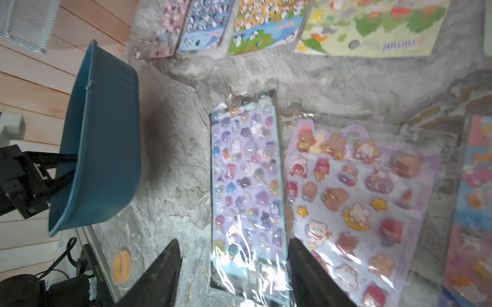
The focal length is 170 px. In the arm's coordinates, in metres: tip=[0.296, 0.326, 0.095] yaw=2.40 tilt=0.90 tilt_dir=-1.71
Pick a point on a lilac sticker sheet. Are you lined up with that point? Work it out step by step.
Lilac sticker sheet: pixel (359, 184)
Going straight down, the gripper lands at: (287, 228)
Gap right in the picture ≈ 0.059 m
Gap up in the picture ≈ 0.035 m
Picture right, in the arm's axes = (cos(yaw), sin(yaw)) = (cos(2.40), sin(2.40)) = (-0.737, 0.675)
Picture up, in the arm's axes = (-sin(yaw), cos(yaw)) = (-0.675, -0.737)
Move = gap right * picture right + gap up * picture up = 0.059 * (-0.737, 0.675) + 0.035 * (-0.675, -0.737) = (-0.067, 0.014) m
New position = tip + move = (0.296, 0.326) + (-0.067, 0.014) = (0.229, 0.340) m
Length of the move = sqrt((-0.067)^2 + 0.014^2) = 0.068 m
Lined up (within 0.02 m)? 0.068 >= 0.02, so no
